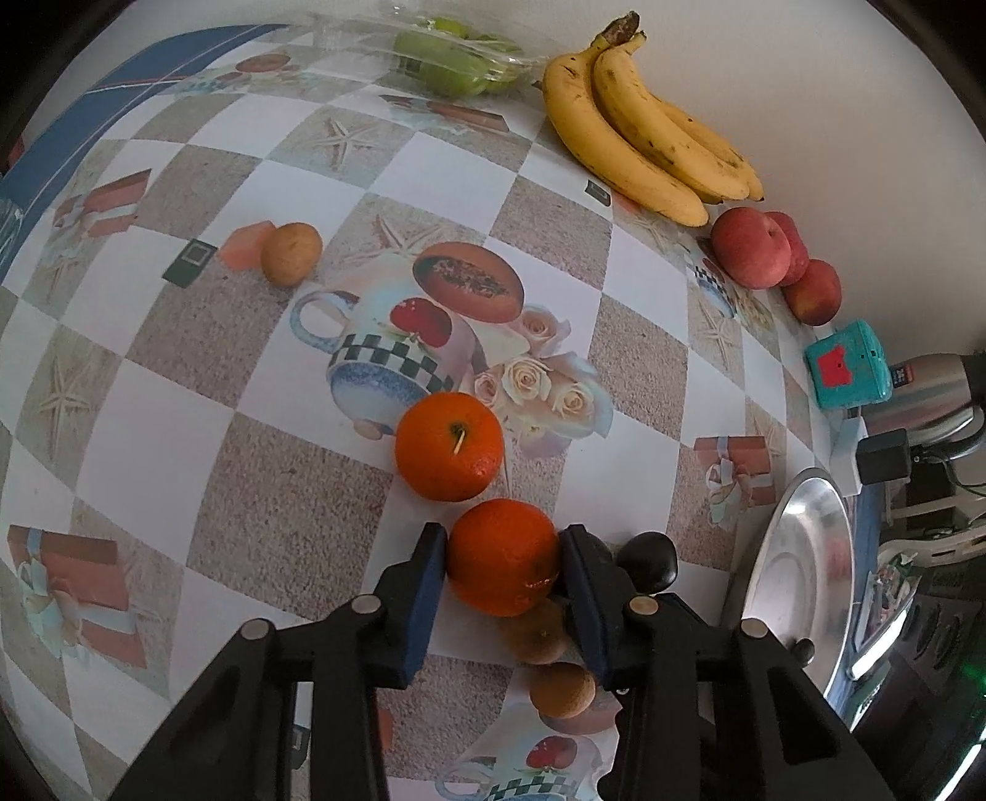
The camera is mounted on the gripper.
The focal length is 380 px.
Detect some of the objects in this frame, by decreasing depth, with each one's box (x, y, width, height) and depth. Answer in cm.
red peach: [765, 211, 44, 76]; 25.7 cm
red peach: [711, 206, 80, 83]; 22.5 cm
yellow banana bunch: [542, 12, 167, 215]; 19.6 cm
red peach: [526, 736, 51, 34]; 12.8 cm

